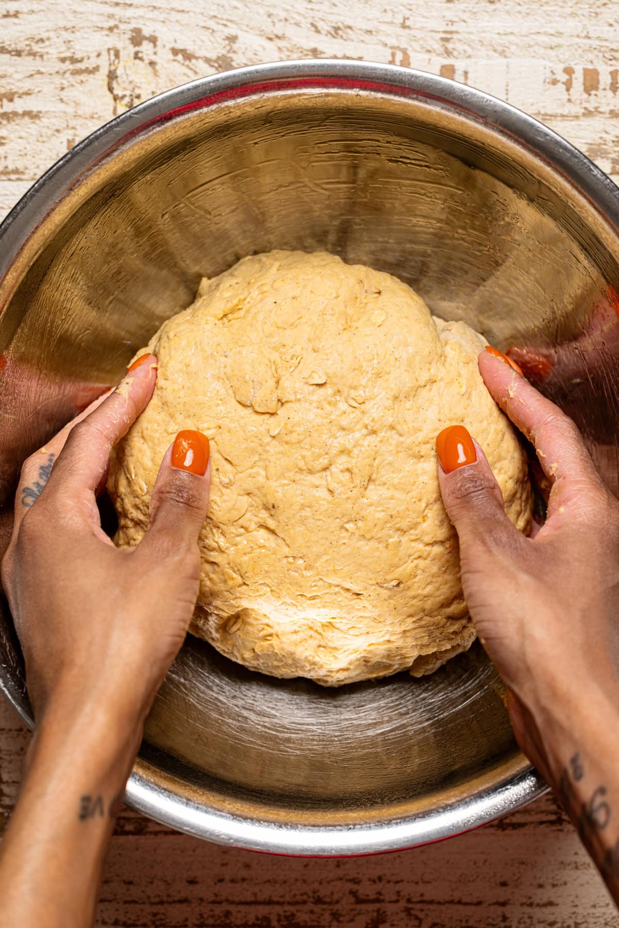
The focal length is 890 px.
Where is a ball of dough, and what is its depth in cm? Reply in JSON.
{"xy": [320, 467], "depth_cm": 37.2}
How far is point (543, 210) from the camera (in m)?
0.363
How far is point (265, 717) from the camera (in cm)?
40.6
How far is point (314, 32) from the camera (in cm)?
42.9
